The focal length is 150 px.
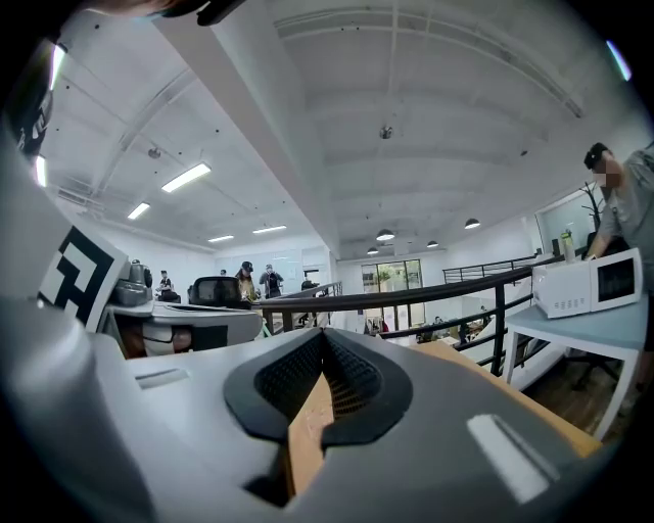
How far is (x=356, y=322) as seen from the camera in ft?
25.668

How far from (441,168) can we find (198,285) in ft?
17.073

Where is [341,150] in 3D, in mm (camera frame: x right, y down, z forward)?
(299, -2253, 2876)

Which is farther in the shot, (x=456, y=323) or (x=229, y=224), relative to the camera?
(x=229, y=224)

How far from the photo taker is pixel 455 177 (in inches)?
136.42

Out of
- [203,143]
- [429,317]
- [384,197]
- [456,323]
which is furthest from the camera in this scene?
[429,317]

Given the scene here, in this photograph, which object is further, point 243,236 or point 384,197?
point 243,236

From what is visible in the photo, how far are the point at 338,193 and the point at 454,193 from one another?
402.9cm

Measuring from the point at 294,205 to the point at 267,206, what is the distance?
0.947 metres

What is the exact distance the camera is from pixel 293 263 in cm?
564.4

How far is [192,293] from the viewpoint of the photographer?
78.8 centimetres

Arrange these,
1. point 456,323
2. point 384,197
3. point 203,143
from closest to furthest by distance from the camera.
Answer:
point 456,323 < point 203,143 < point 384,197

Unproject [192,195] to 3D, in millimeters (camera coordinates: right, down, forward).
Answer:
(-3931, -1804, 3477)

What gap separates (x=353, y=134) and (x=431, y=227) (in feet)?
18.549

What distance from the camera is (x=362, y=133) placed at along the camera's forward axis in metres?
2.440

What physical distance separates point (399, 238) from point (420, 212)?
1.446 meters

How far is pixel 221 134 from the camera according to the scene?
2.021m

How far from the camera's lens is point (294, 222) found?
234.01 inches

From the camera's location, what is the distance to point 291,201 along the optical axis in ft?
15.938

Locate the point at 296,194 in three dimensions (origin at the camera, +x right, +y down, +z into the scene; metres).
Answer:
(-0.393, -0.805, 1.876)

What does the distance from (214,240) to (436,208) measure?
8.951 m

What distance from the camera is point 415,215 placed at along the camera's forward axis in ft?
18.765

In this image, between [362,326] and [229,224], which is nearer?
[229,224]
